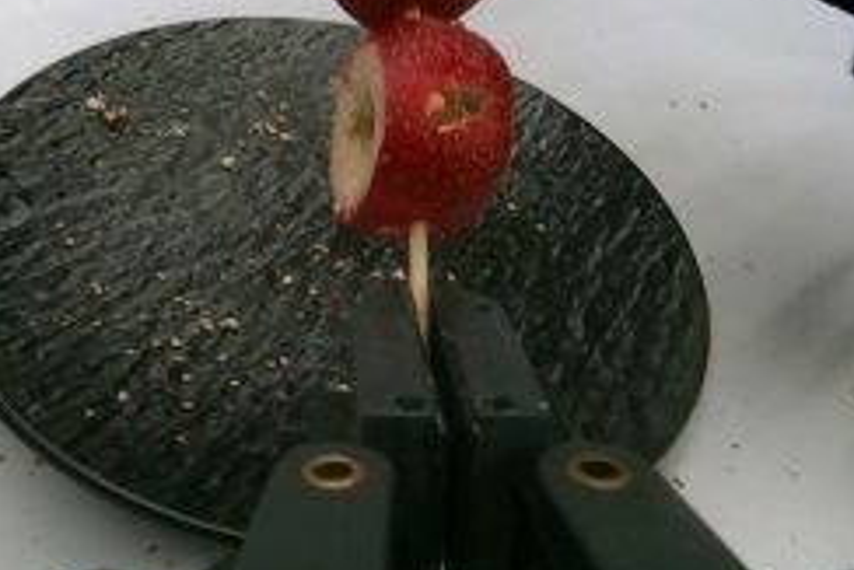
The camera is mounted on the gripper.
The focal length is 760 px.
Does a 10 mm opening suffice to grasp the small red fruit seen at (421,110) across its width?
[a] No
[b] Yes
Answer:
[a]
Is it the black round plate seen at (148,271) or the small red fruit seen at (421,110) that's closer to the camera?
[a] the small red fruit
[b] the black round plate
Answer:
[a]
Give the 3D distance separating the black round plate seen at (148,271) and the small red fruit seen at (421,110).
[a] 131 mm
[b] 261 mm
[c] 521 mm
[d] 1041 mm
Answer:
[a]
